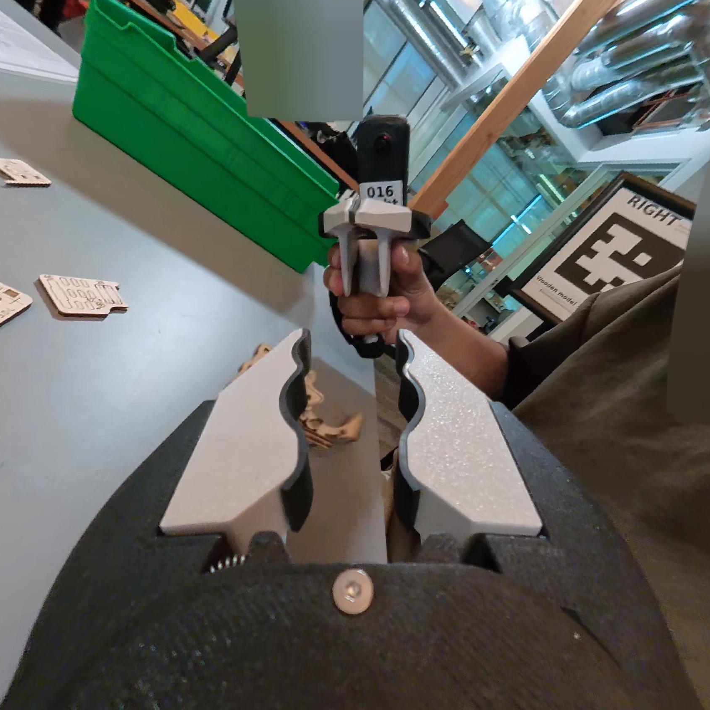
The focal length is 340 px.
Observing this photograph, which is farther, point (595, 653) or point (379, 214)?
point (379, 214)

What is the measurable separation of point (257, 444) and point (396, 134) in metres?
0.295

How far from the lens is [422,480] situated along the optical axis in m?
0.071

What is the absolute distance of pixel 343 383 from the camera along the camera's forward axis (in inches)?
12.40

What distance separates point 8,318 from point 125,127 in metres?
0.290

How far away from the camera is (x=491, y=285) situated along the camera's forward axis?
3.731m

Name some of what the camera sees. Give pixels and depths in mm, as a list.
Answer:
- green bin [201, 142]: 349 mm
- grey table [88, 416]: 143 mm
- framed marker sign [609, 256]: 669 mm

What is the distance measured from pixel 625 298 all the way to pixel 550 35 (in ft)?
9.676

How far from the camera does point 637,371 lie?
0.846ft

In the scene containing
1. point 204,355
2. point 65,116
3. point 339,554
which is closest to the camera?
point 339,554

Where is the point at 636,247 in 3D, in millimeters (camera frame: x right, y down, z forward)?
(542, -206, 648)

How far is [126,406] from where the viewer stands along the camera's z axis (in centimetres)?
15.8

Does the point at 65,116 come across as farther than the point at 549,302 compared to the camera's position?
No

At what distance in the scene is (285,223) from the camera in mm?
403

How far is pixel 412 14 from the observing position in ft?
15.027

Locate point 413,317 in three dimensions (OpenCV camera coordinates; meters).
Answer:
(0.057, -0.036, 0.335)

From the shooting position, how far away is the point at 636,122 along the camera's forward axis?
3165mm
